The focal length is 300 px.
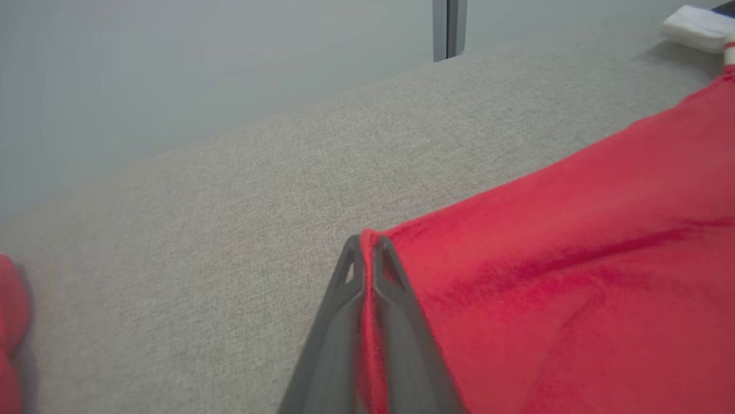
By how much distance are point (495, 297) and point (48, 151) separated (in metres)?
0.68

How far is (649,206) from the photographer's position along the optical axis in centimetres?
10.5

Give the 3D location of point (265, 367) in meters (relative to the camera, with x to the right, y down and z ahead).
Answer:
(-0.036, 0.057, 0.106)

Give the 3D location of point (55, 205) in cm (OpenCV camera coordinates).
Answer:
(-26.2, -0.1, 24.4)

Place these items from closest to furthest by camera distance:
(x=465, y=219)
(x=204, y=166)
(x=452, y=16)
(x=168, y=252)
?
(x=465, y=219) → (x=168, y=252) → (x=204, y=166) → (x=452, y=16)

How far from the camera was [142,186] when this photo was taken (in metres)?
0.23

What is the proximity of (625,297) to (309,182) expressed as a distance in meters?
0.15

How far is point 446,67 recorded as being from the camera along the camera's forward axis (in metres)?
0.27

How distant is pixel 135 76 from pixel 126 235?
1.283ft

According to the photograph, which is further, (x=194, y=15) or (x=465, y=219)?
(x=194, y=15)

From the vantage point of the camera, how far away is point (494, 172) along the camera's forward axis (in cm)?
14.8

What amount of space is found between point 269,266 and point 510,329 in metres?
0.10

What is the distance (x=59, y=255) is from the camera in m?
0.18

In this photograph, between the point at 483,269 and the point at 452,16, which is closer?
the point at 483,269

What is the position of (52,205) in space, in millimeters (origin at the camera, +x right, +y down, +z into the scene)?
(-267, -1, 246)

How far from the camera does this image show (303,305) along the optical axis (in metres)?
0.12

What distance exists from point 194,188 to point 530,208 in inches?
7.88

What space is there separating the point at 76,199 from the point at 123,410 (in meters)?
0.22

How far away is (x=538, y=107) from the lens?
183 mm

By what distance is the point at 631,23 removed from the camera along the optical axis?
0.26 metres

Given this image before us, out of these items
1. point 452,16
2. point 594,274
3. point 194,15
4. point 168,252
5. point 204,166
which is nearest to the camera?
point 594,274

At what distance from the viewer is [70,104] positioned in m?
0.43

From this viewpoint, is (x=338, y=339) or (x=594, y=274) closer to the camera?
(x=338, y=339)
